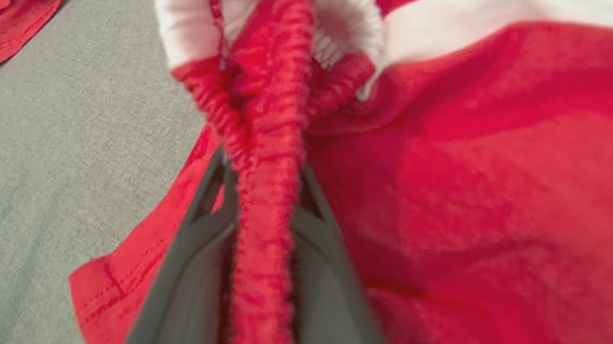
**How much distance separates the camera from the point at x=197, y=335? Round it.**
Approximately 7 cm.

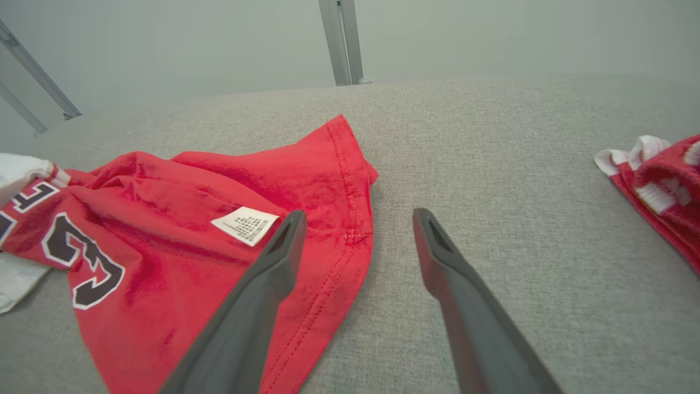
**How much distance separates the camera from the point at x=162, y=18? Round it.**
Approximately 64 cm.

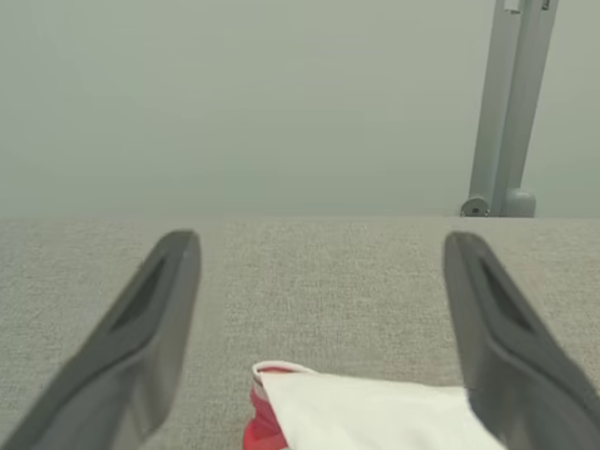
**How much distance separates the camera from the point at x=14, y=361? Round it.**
Approximately 32 cm.

